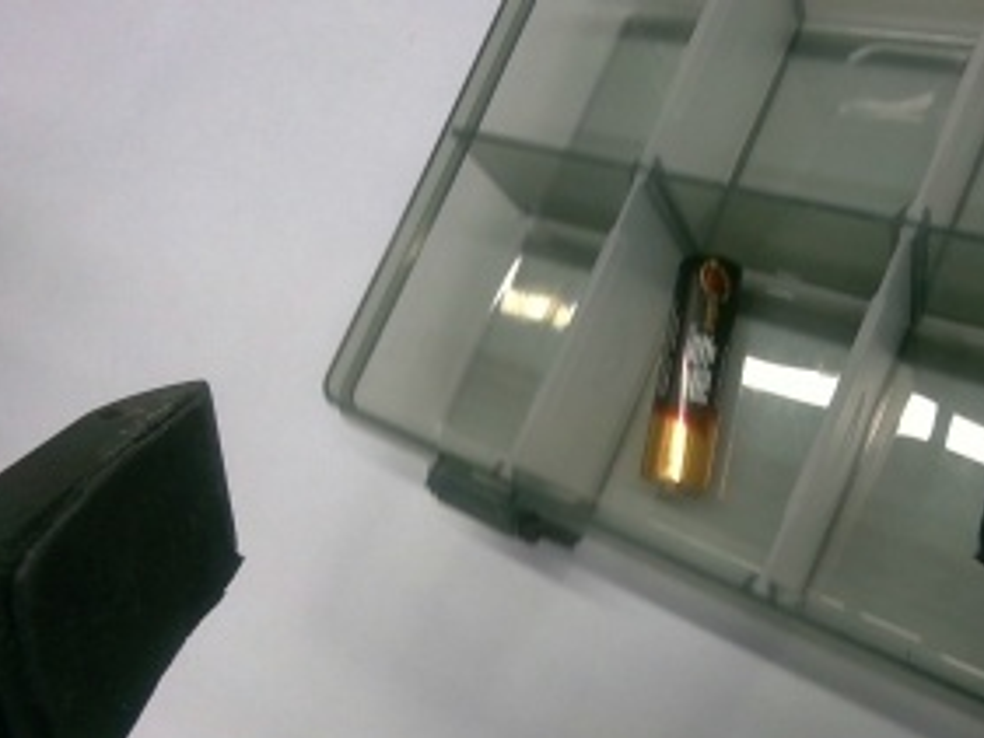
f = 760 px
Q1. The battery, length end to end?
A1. approximately 5.1 cm

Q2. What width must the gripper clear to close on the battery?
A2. approximately 1.2 cm

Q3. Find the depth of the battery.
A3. approximately 16.4 cm

